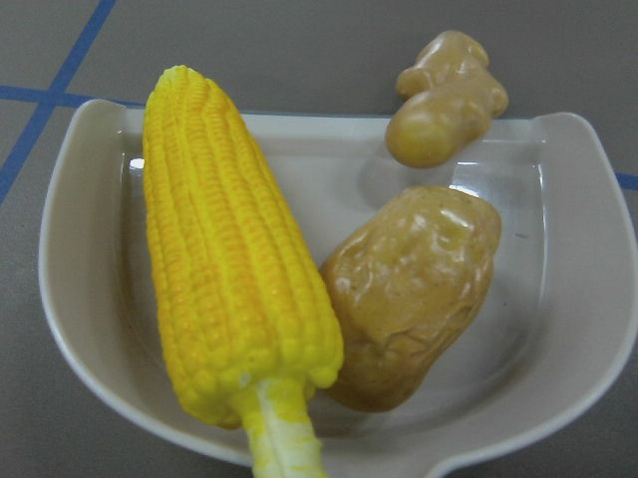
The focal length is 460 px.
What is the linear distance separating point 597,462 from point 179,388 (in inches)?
6.70

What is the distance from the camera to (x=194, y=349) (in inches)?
5.10

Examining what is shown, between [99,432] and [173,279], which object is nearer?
[173,279]

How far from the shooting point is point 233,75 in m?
0.286

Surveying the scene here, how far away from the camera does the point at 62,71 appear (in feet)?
0.927

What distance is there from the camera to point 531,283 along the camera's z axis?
0.224m

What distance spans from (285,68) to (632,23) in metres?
0.249

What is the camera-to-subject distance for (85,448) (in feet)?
0.603

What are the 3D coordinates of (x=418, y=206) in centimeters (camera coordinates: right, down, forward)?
(3.6, -1.3, 17.1)

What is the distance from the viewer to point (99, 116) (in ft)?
0.764

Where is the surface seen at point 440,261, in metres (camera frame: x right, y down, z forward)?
(0.042, 0.007, 0.161)

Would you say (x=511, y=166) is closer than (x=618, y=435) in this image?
No

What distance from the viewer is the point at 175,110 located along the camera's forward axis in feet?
0.620

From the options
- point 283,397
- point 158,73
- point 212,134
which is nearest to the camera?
point 283,397

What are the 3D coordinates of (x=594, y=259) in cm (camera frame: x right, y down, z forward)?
(12.6, 0.8, 21.2)

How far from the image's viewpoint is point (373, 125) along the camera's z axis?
0.262 meters

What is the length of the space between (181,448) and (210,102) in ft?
0.466

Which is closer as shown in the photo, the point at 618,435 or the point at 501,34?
the point at 618,435

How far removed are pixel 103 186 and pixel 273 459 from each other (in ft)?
0.534

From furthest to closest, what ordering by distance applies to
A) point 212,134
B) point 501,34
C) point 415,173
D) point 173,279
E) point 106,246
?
point 501,34 > point 415,173 > point 106,246 > point 212,134 > point 173,279

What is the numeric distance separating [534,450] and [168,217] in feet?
0.561

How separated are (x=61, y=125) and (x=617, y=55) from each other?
35.4 centimetres

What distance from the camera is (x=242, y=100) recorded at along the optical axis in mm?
276
